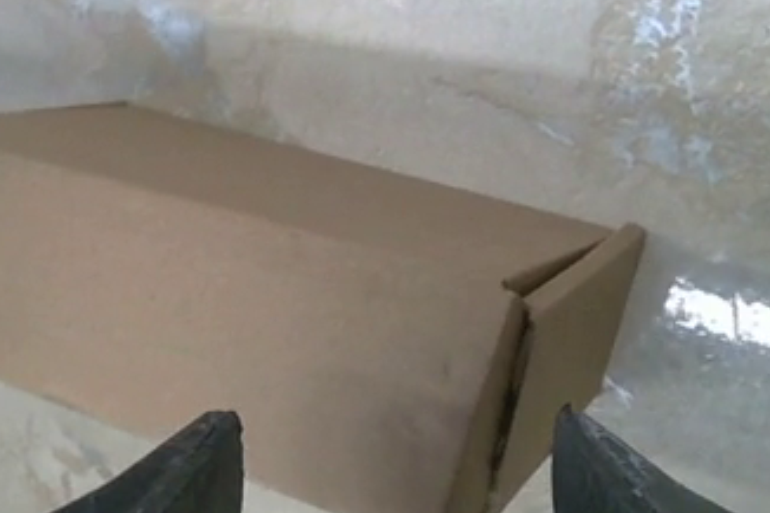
Which way to the box at (142, 268) from the tool tip, left or right? Tell me briefly.
Answer: The side of the gripper that the box at (142, 268) is on is the left.
How far should the end effector advance along its axis to be level with the box at (142, 268)? Tell me briefly.
Answer: Looking down the gripper's axis, the fingertips are behind the box at (142, 268) by 0.052 metres.
